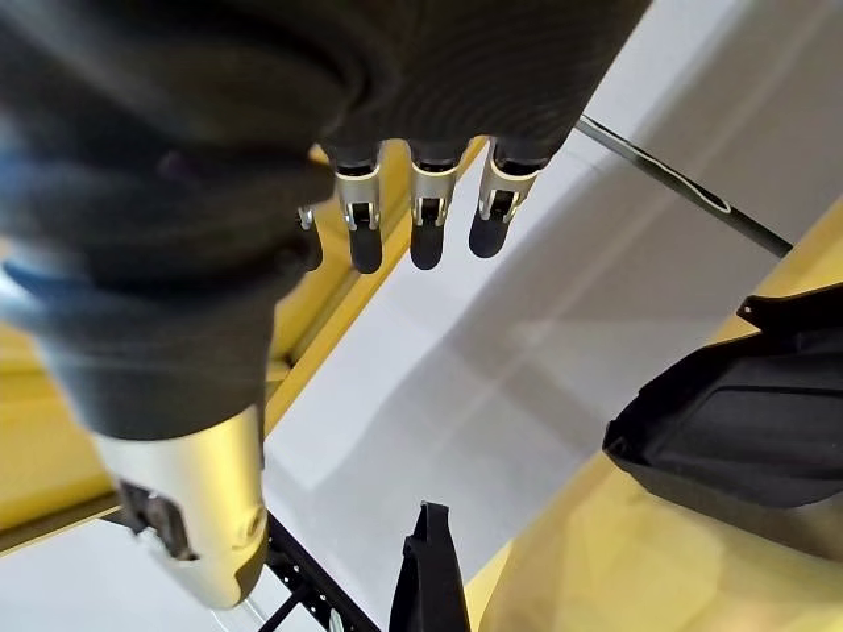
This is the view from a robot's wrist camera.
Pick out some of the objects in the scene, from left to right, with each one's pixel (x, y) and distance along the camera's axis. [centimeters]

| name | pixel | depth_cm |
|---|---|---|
| black metal pole | [287, 558] | 60.9 |
| yellow plastic bin | [607, 554] | 31.0 |
| black metal pole | [721, 210] | 69.7 |
| black fabric bag | [746, 433] | 24.0 |

